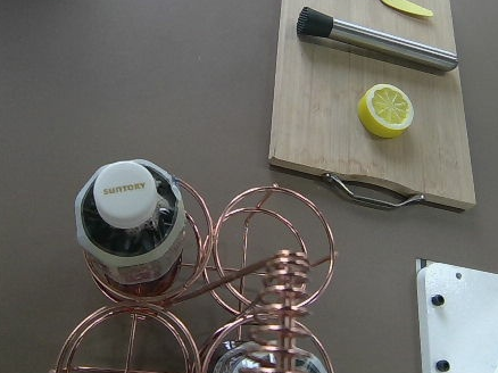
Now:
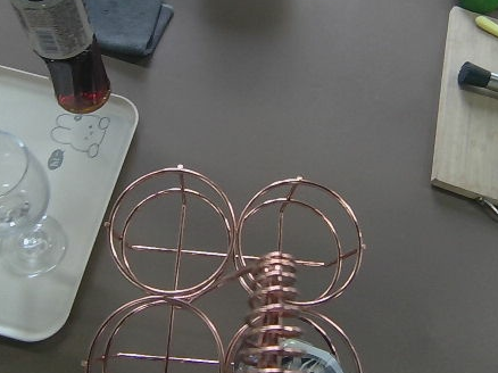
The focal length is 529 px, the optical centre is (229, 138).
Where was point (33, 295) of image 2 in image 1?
out of view
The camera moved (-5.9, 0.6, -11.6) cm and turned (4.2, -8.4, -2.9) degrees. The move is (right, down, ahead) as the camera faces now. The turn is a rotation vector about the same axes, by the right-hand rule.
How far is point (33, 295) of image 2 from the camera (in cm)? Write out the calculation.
In image 1: out of view, so can't triangulate
Depth ≈ 51.7 cm
